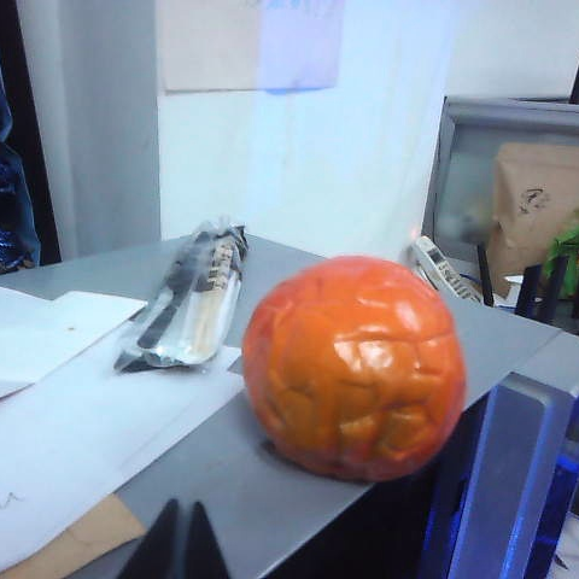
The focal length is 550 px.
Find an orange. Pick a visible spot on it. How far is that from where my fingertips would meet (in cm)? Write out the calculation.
Where the fingertips would meet: at (184, 510), depth: about 9.5 cm
Orange: at (352, 352), depth: about 16.0 cm
Ahead = object depth - fingertip depth = 16.0 - 9.5 = 6.5 cm
Right of the fingertips: about 4.3 cm
Down from the fingertips: about -2.0 cm
Total distance = sqrt(ahead^2 + right^2 + down^2) = sqrt(6.5^2 + 4.3^2 + (-2.0)^2) = 8.0 cm
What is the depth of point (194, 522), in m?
0.088
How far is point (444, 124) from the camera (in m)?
1.097
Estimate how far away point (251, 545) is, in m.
0.166
